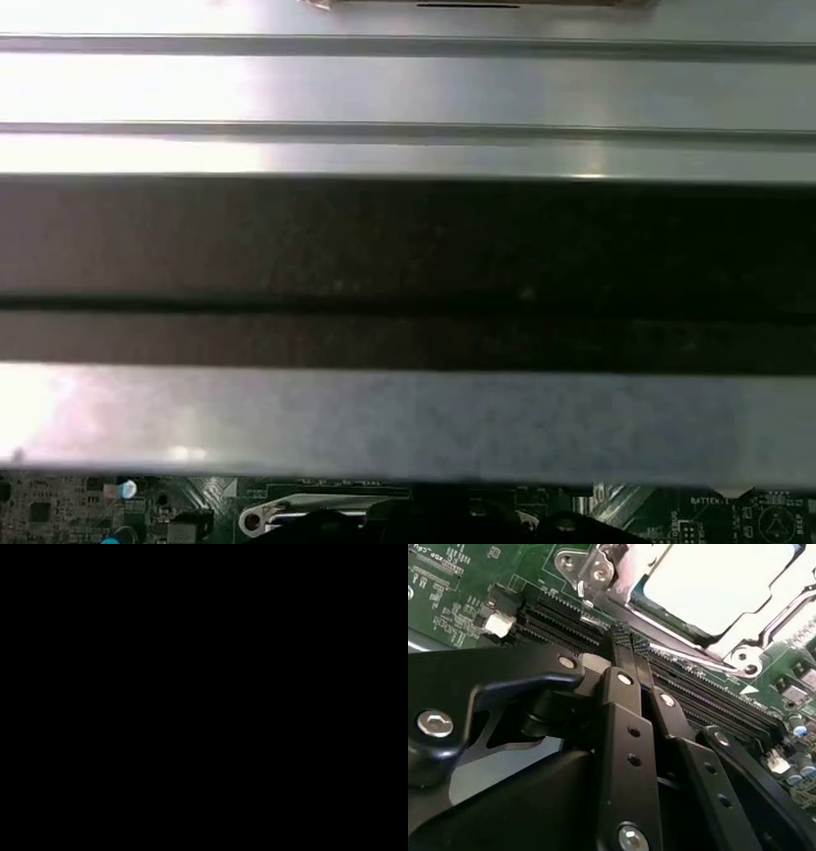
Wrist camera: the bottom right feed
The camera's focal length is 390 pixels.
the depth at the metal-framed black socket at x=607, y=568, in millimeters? approx. 141 mm
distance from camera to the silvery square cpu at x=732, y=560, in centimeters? approx. 14 cm
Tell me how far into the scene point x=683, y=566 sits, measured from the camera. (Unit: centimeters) approx. 14 cm
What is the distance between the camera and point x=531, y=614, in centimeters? approx. 15 cm
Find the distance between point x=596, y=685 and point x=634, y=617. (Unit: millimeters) approx. 51 mm
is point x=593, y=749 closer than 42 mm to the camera no
